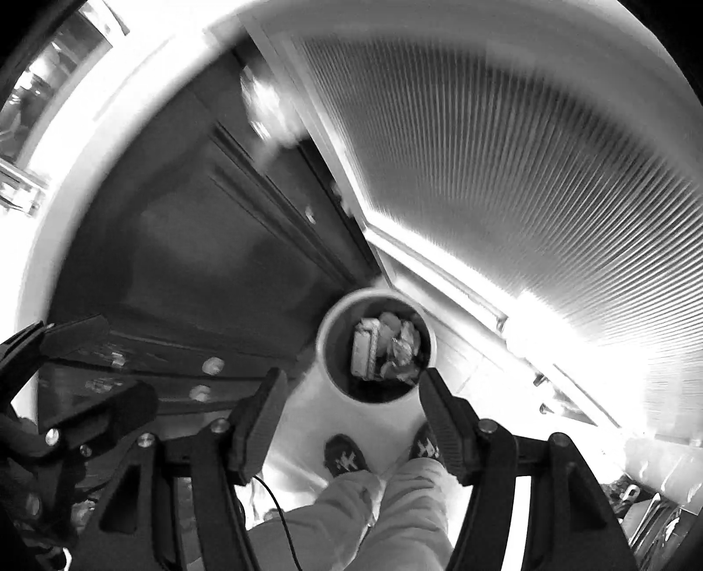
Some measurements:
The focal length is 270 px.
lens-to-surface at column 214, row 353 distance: 0.378 metres
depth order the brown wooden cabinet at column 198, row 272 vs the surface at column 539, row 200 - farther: the brown wooden cabinet at column 198, row 272
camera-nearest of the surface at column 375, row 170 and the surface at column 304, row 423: the surface at column 375, row 170
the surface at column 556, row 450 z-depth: 0.057 metres
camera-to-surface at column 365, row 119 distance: 0.182 metres
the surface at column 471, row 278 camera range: 0.296 metres
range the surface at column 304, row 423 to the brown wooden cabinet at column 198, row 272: 0.613 metres
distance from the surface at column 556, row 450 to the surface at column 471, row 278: 0.262 metres
